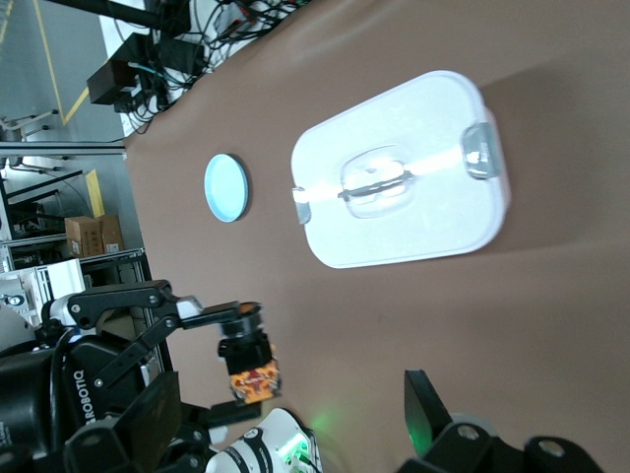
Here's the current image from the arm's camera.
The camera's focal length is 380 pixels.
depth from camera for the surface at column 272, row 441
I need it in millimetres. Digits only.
939

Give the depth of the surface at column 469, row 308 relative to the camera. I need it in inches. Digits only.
26

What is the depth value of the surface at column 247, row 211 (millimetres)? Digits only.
1010

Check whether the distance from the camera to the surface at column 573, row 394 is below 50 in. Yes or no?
yes

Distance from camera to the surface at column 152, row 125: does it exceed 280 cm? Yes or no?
no

